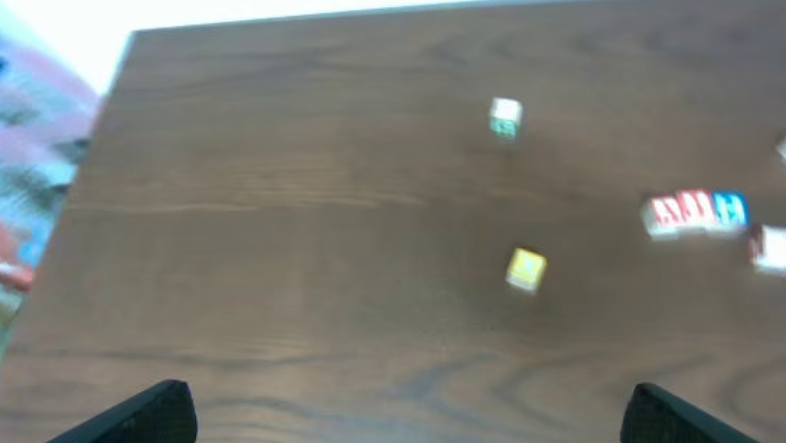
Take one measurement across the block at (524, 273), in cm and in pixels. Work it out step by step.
True size ≈ 4.0 cm
Edges: (519, 288), (532, 253)
Size in pixels = √((532 − 519)² + (288 − 253)²) = 37 px
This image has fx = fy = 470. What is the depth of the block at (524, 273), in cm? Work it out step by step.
Distance from the camera = focal length × true size / size in pixels = 470 × 4.0 / 37 = 50.8 cm
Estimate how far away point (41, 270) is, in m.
0.611
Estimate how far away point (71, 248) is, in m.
0.619
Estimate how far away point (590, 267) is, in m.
0.515
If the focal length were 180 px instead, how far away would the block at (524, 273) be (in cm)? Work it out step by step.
Distance from the camera = focal length × true size / size in pixels = 180 × 4.0 / 37 = 19.5 cm
